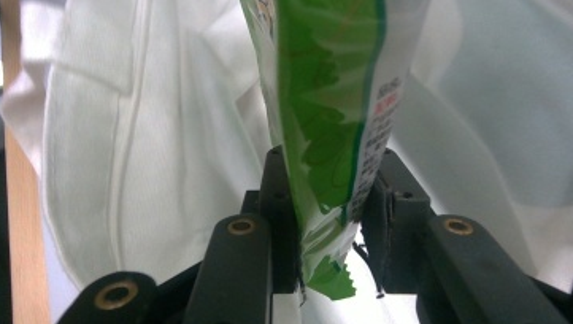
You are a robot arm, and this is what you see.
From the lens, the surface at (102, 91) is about 134 mm away.
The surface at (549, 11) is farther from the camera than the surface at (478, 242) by 52 mm.
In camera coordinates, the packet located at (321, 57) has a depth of 50 mm.
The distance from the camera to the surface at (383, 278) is 81 mm.
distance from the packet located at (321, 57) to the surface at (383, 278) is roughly 55 mm
